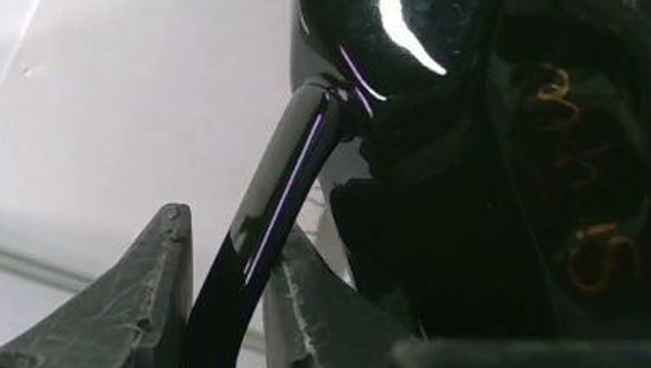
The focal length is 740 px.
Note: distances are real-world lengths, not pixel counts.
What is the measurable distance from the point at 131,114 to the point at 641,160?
2.808 ft

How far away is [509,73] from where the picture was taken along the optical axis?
0.107 m

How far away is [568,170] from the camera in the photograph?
0.364 ft

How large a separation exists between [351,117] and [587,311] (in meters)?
0.045

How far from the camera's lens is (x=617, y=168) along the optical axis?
11.1 centimetres

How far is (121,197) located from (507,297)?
956mm

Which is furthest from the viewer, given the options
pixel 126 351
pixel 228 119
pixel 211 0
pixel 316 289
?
pixel 228 119

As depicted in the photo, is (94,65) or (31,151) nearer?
(94,65)

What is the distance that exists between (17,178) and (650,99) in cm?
98.5

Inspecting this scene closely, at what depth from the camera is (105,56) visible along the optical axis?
0.846 m

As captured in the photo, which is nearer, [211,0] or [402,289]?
[402,289]

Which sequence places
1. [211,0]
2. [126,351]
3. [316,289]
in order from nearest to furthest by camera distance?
[126,351]
[316,289]
[211,0]

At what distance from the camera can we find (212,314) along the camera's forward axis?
0.114 m

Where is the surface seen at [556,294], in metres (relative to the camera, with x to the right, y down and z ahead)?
(0.034, 0.016, 0.113)

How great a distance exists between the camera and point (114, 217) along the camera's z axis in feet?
3.434

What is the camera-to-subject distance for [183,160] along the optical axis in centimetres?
97.4

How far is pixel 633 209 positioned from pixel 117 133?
2.889 ft

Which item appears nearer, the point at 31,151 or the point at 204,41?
the point at 204,41

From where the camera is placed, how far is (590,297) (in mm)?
113

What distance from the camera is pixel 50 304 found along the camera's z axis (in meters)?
1.088

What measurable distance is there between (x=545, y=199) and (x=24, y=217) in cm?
103.4

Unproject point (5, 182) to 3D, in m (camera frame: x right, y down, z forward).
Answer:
(-0.444, -0.002, 0.975)

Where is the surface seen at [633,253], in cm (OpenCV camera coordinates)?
(4.4, 1.0, 11.2)
